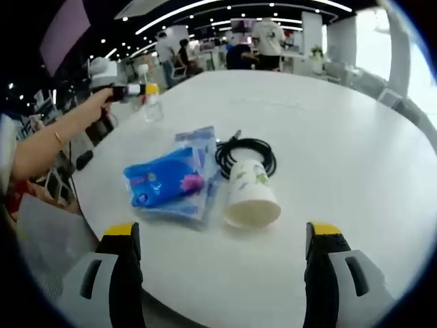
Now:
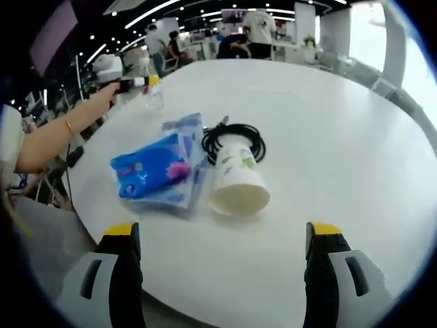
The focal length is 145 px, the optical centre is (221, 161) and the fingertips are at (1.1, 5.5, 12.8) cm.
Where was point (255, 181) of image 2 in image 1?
[268, 196]
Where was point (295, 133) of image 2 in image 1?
[304, 147]
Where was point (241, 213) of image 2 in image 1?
[253, 226]
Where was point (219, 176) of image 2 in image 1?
[234, 191]
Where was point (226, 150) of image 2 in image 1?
[240, 166]
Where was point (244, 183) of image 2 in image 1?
[258, 199]
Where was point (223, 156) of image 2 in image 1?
[237, 171]
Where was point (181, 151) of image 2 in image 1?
[196, 164]
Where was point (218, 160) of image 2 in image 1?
[233, 175]
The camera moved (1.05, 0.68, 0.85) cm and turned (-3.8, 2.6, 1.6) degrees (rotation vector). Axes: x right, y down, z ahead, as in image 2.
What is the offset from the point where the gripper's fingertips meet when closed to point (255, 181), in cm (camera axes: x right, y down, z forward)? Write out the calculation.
In image 1: (268, 196)
Lens distortion: small
With the camera's turn undone = (268, 196) rotated by (3.8, -2.6, -1.6) degrees = (261, 184)
Shift in x = 261 - 255 = 6 px, too small to triangulate
Depth by eye ≈ 14.3 cm
Right of the camera = (x - centre x) × depth / focal length = (255 - 221) × 14.3 / 145 = 3.4 cm
Down from the camera = (y - centre y) × depth / focal length = (181 - 161) × 14.3 / 145 = 2.0 cm
Offset = (right, down, depth) - fingertips = (3.4, 2.0, 14.3) - (1.1, 5.5, 12.8) = (2.3, -3.5, 1.5) cm
Between the fingers? no
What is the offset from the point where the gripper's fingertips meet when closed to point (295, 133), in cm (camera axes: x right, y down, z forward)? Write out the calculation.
In image 1: (304, 147)
Lens distortion: too large to triangulate
Depth by eye ≈ 27.1 cm
Right of the camera ≈ 15.6 cm
Down from the camera ≈ -5.8 cm
Offset = (right, down, depth) - fingertips = (15.6, -5.8, 27.1) - (1.1, 5.5, 12.8) = (14.5, -11.3, 14.3) cm
Between the fingers? no
